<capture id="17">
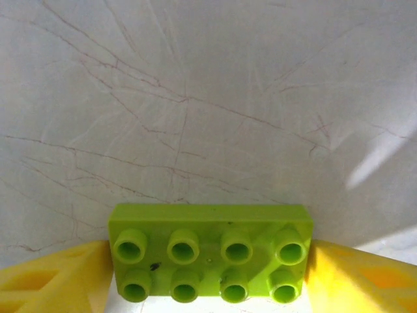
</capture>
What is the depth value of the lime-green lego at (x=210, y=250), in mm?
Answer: 81 mm
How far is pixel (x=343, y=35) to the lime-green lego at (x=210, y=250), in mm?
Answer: 73 mm
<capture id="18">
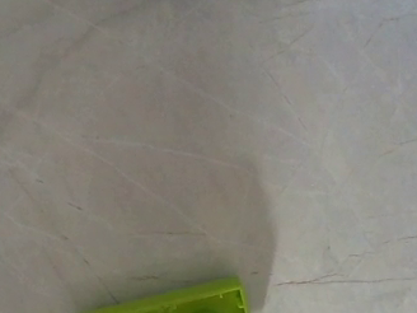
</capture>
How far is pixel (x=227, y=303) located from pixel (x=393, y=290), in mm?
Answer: 61 mm
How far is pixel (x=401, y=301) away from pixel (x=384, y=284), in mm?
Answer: 9 mm
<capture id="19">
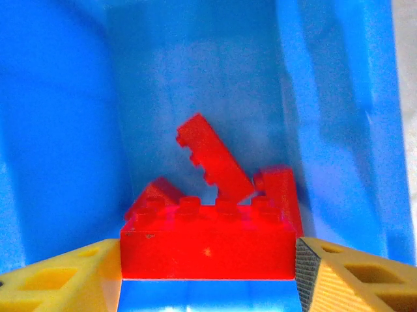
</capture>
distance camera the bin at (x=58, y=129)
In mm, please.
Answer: 139 mm
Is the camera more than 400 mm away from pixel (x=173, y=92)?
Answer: no
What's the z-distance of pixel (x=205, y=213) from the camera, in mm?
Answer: 103 mm
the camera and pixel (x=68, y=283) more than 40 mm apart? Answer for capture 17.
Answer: yes
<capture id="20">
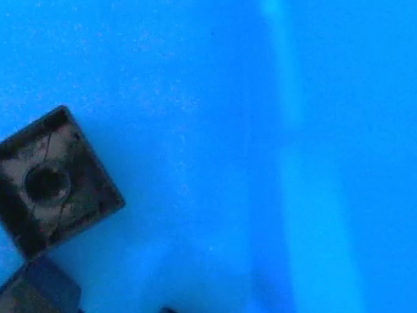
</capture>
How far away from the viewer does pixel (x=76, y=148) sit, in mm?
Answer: 140 mm
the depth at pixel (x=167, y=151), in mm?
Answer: 154 mm
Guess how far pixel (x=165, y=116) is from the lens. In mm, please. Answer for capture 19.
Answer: 201 mm
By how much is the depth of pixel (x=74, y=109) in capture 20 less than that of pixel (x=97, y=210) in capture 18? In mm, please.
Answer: 26 mm
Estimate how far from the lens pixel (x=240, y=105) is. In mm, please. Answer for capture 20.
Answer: 159 mm
